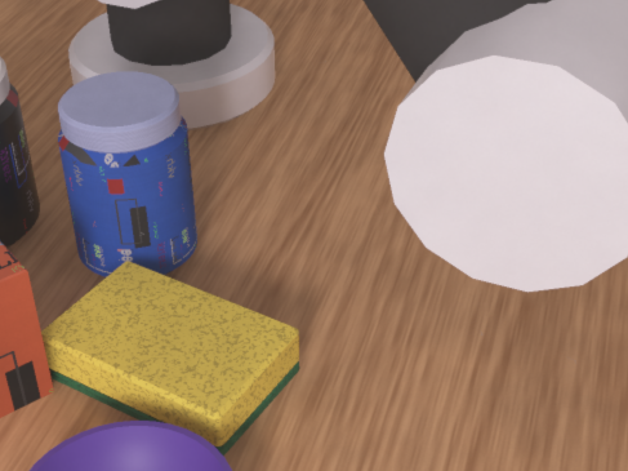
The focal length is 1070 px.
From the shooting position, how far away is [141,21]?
0.68 metres

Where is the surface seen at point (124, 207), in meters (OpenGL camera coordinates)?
(-0.096, 0.014, -0.539)

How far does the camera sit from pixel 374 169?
2.174ft

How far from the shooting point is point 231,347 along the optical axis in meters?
0.49

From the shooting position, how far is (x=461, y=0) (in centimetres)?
43.5

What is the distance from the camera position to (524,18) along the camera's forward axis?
42.0 cm

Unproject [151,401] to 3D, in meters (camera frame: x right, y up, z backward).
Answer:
(-0.073, -0.075, -0.477)

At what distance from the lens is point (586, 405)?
49.9cm

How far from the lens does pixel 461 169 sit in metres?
0.43

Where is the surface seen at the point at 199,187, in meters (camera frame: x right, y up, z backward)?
(-0.070, 0.029, -0.648)

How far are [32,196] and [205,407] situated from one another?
0.20 meters

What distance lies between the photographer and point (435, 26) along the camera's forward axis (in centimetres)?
44.3

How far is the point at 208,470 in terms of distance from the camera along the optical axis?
441 mm
